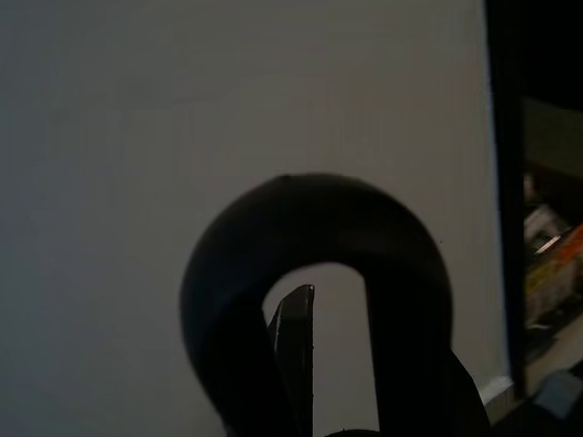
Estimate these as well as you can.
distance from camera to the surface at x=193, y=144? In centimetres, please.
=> 29.2
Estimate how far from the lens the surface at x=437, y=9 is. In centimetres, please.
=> 31.3
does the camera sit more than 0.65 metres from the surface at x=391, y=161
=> no
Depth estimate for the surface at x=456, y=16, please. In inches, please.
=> 12.6
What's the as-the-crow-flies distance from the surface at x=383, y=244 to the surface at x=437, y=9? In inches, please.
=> 12.4
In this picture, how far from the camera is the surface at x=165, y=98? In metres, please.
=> 0.271
